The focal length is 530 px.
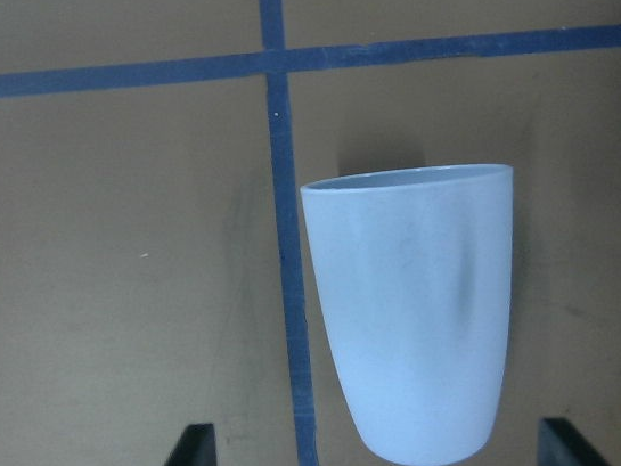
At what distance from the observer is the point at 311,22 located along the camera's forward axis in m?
0.233

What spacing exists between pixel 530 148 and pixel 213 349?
0.562ft

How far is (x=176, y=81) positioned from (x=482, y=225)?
148 mm

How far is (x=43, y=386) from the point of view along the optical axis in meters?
0.248

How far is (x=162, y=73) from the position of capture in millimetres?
236

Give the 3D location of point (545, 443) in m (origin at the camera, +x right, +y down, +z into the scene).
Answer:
(0.062, 0.056, 0.136)

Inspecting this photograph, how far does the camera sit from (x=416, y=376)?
0.175 metres

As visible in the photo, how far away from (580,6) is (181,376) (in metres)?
0.247

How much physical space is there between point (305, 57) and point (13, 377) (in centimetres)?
19.8

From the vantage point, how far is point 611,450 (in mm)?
244

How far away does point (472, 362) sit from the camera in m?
0.178

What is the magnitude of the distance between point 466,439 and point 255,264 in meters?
0.115

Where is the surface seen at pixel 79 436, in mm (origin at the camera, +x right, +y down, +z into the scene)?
(-108, 95, 250)

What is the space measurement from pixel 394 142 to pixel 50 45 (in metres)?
0.157

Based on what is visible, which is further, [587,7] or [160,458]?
[160,458]

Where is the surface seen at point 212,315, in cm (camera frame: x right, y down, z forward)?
(-4.5, 3.8, 24.4)

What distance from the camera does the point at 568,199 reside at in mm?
235

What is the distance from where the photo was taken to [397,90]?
0.767 feet

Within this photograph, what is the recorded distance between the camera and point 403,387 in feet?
0.582
